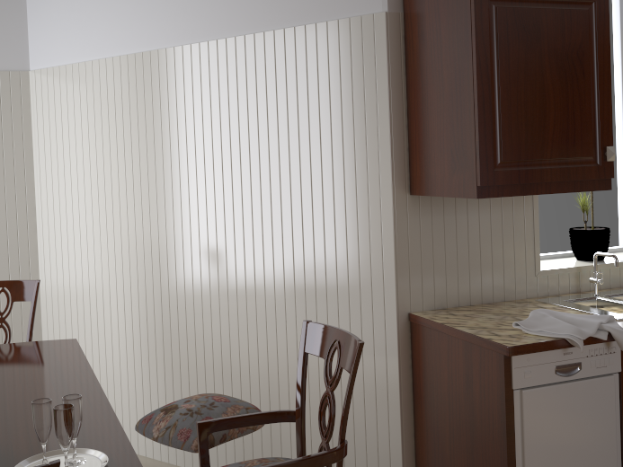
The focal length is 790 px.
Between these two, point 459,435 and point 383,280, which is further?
point 383,280

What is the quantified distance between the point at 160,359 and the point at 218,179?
0.95 meters

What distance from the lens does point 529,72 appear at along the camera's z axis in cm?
262

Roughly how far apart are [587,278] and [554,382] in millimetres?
901

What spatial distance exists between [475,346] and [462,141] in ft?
2.21

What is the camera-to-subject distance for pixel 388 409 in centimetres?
308

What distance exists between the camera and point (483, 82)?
101 inches

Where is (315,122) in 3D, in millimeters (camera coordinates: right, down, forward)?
(18, -441, 3135)

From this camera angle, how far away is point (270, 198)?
331cm

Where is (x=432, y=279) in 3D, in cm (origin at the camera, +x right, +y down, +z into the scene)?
(46, 17, 307)

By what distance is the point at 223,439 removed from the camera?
8.49 feet

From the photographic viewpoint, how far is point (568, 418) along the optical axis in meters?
2.60

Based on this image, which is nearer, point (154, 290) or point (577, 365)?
point (577, 365)

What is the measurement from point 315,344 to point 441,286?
944mm

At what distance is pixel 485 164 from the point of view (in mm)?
2581

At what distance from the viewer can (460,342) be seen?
2.72 meters

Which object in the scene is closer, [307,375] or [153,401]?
[307,375]

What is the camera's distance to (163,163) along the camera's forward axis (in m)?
3.66

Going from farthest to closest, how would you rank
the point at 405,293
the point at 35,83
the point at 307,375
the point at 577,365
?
the point at 35,83
the point at 307,375
the point at 405,293
the point at 577,365

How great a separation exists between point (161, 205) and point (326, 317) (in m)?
1.02

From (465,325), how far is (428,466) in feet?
1.93

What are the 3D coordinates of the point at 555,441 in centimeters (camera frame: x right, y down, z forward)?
(77, 65, 259)

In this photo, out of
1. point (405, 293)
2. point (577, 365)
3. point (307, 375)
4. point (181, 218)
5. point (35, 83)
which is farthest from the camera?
point (35, 83)
